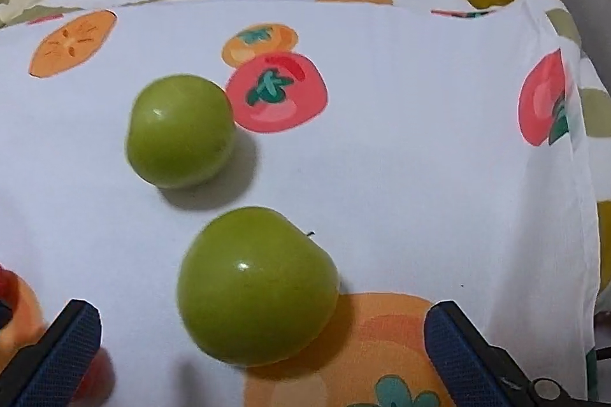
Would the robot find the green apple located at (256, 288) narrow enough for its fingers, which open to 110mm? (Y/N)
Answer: Y
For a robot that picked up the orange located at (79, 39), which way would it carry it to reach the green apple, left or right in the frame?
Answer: right
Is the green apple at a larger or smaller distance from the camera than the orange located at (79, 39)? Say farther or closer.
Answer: closer
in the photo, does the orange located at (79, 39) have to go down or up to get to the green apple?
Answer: down
